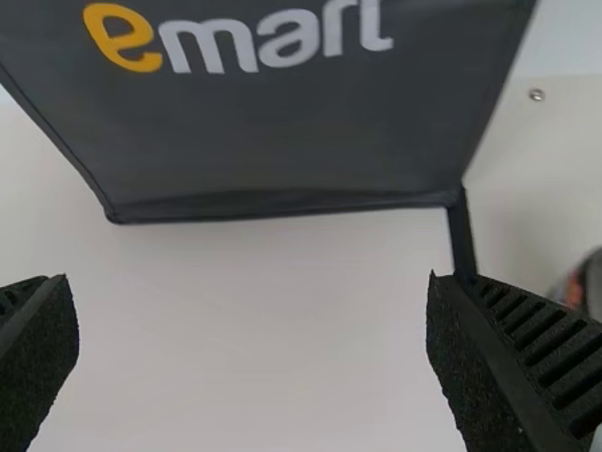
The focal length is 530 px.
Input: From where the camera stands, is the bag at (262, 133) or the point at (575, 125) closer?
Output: The bag at (262, 133).
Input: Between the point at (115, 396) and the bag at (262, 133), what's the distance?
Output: 0.222 m.
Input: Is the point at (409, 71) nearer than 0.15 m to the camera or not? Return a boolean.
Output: False
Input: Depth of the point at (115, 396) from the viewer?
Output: 0.383 m.
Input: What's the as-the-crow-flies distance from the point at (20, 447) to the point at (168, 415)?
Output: 0.309 m.
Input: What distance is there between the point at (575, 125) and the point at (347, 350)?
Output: 0.288 m.
